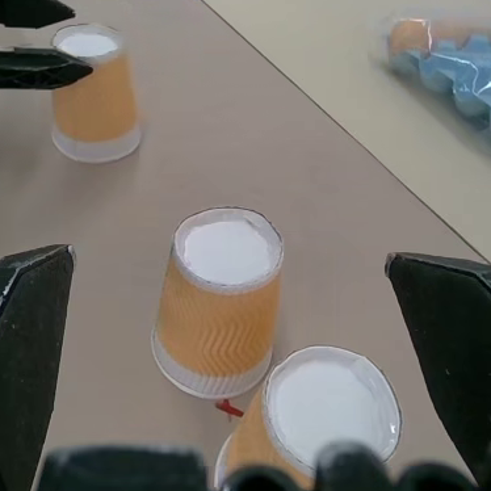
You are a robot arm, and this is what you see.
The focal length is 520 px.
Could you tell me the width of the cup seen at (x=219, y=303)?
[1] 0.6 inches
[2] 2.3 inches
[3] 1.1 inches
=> 2
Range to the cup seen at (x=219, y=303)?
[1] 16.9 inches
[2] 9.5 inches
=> 2
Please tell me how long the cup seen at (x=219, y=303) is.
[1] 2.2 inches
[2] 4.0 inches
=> 2
